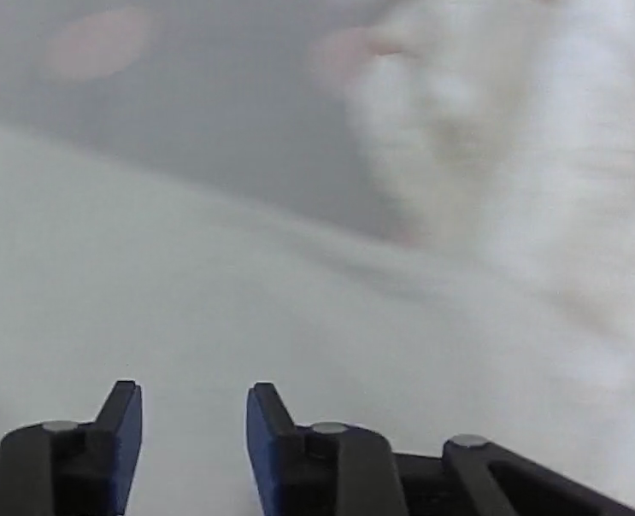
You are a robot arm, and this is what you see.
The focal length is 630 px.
Question: Does the spot at column 103, row 385 fall at a range of less than 200 mm from the camera?
Answer: No

Question: the spot at column 480, row 279 or the spot at column 359, row 204 nearer to camera
Answer: The spot at column 480, row 279

Question: how far away is the white fluffy garment at pixel column 550, row 115 from the camera in this shot
Use millimetres.
Answer: 308 mm

Question: the spot at column 581, row 164 or the spot at column 389, row 140 nearer to camera
Answer: The spot at column 581, row 164

Question: Please report the distance between the lens and the spot at column 448, row 316. Use millimetres.
Answer: 302 mm

Question: is the spot at column 71, row 92 closer than 300 mm to the camera
Answer: No

Question: Calculate the distance from the spot at column 480, row 279 to the spot at column 581, row 164. Use millimetres.
Answer: 78 mm

Question: How much is the distance from the spot at column 71, row 92 to the white fluffy garment at pixel column 550, row 115, in millimetres?
Answer: 287 mm

